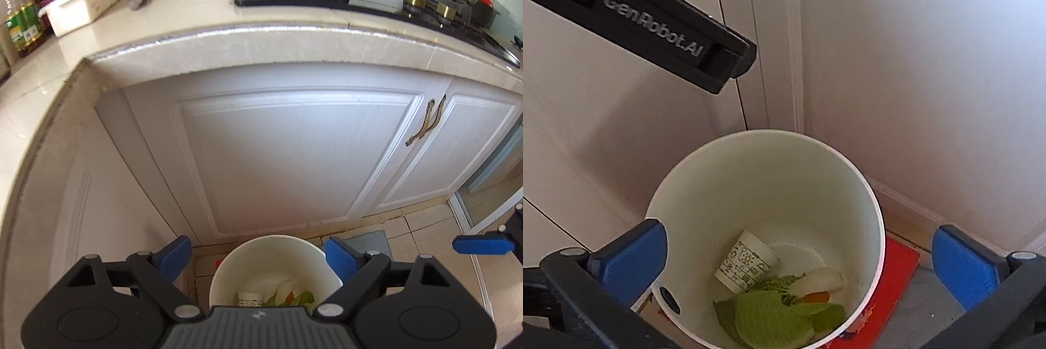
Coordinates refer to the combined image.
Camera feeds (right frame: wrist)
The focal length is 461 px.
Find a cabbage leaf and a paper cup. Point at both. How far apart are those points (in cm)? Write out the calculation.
Cabbage leaf: at (767, 318), depth ≈ 59.6 cm
Paper cup: at (748, 263), depth ≈ 63.7 cm
Offset across the image ≈ 7.6 cm
Depth offset = 63.7 - 59.6 = 4.1 cm
Distance = √(offset across the image² + depth offset²) = √(7.6² + 4.1²) = 8.6 cm
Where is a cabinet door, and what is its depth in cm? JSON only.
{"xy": [970, 67], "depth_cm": 46.9}
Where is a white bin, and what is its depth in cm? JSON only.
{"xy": [692, 191], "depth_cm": 52.2}
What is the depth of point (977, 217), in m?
0.688
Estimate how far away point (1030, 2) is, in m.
0.365
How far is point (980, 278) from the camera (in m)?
0.103
